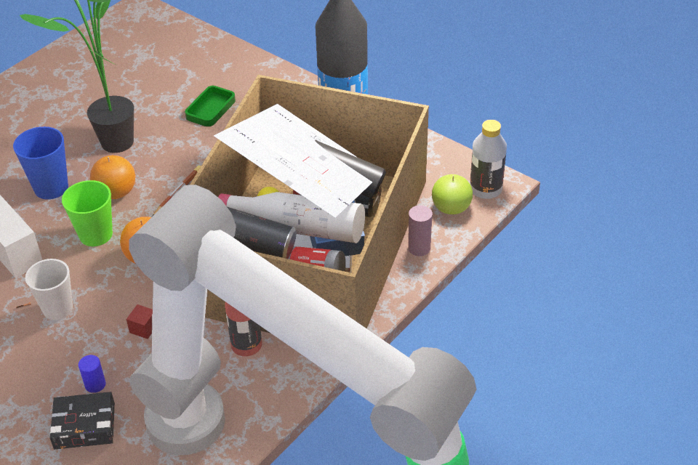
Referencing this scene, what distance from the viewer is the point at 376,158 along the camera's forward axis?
1939 millimetres

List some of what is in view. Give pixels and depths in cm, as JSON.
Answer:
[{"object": "pencil", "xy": [184, 182], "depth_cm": 194.7}, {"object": "cylinder", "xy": [419, 230], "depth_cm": 178.3}]

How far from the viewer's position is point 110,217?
1.840m

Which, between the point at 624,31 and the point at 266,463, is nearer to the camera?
the point at 266,463

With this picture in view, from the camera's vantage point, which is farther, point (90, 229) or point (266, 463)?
point (90, 229)

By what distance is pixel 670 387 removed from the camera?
2.734m

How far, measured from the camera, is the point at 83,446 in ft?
5.160

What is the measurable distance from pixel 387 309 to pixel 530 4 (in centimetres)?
243.6

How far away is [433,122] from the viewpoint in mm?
3473

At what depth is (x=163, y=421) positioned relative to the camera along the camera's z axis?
61.36 inches

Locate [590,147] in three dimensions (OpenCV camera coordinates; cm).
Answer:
(73.0, -25.6, 337.3)

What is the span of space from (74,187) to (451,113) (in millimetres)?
1863

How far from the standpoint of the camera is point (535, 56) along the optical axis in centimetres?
370.7

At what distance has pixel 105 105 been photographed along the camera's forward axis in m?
2.000

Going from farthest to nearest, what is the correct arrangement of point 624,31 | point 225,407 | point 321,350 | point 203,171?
1. point 624,31
2. point 203,171
3. point 225,407
4. point 321,350

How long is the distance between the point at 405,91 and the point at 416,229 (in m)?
1.858

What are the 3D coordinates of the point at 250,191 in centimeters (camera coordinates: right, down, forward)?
(-17.1, -7.1, 193.8)

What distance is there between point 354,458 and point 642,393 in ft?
2.379
